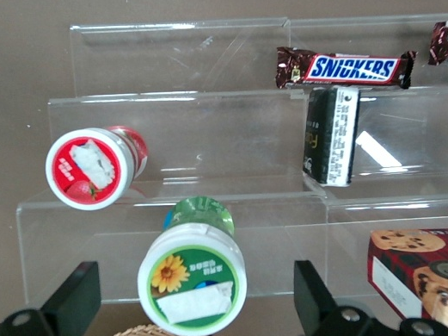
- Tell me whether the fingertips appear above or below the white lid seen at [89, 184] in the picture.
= below
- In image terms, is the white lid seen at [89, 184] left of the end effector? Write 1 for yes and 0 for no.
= 1
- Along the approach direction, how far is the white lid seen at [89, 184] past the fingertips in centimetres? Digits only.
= 6.8
